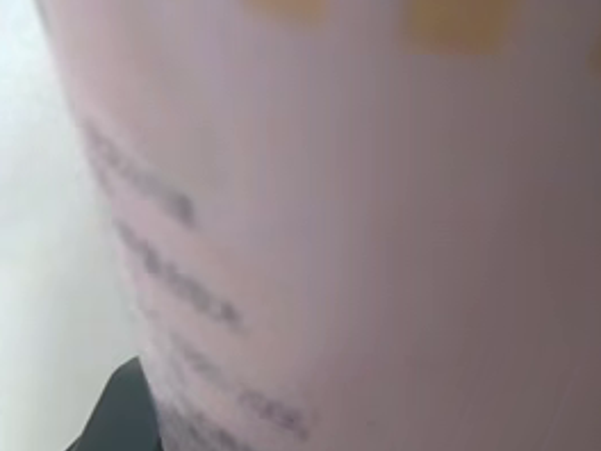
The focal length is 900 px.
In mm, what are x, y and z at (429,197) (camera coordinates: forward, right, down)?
(42, 6, -1)

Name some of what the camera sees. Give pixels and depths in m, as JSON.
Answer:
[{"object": "tube", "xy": [577, 217], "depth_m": 0.040}]

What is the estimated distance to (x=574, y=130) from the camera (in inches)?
1.51

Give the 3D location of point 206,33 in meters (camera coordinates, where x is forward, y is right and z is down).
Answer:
(0.045, -0.004, -0.009)

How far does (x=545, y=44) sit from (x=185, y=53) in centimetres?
1.8

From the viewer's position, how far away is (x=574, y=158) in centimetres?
3.9

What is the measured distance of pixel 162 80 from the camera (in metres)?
0.049

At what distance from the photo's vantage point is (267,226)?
48 millimetres

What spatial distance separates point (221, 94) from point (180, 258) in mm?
12

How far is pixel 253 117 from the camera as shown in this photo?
0.046 metres

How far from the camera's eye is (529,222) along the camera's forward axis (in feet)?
0.133

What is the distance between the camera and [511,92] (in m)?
0.039

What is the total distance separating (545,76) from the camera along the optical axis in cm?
3.8
